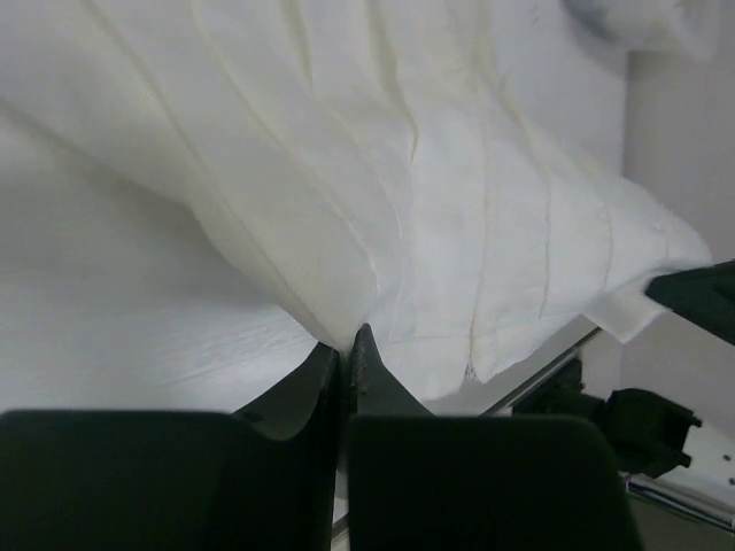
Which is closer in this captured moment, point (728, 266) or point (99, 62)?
point (99, 62)

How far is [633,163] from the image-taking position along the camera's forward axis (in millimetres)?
703

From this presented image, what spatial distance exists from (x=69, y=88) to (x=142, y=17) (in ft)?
0.156

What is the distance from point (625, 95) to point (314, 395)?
767 millimetres

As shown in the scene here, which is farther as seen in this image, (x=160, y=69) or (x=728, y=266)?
(x=728, y=266)

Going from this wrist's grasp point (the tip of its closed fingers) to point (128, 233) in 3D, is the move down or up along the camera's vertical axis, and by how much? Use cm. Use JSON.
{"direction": "up", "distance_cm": 3.9}

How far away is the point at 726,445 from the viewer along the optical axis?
1.456 ft

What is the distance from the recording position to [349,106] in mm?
266

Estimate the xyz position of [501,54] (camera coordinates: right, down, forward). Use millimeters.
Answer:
(126, -212, 421)

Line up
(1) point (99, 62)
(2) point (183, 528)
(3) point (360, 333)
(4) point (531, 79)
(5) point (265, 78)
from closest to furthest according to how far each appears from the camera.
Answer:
(2) point (183, 528) < (3) point (360, 333) < (1) point (99, 62) < (5) point (265, 78) < (4) point (531, 79)

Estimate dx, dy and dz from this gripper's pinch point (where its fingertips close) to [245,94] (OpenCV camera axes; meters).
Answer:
(-0.056, -0.110, 0.077)

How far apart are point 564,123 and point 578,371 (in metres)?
0.332

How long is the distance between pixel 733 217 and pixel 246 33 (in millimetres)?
701

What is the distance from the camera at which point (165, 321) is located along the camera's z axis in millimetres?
231

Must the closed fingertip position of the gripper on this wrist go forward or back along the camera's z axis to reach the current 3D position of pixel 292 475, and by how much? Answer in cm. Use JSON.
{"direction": "back", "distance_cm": 9.8}

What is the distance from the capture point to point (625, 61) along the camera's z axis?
2.150 ft

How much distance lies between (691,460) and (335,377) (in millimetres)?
504

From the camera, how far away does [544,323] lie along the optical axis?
0.282 meters

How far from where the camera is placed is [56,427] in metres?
0.033

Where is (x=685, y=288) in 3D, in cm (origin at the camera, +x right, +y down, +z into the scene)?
(19.7, 0.6, 27.7)

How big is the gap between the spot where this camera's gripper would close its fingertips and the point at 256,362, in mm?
140

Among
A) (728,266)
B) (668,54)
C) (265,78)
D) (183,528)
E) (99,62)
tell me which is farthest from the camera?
(668,54)

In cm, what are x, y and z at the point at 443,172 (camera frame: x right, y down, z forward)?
(4.6, -6.5, 27.2)

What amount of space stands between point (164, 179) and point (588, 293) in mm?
248

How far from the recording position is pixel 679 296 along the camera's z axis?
0.914 ft

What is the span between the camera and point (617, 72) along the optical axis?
63.8 centimetres

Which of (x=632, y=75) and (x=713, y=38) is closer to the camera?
(x=713, y=38)
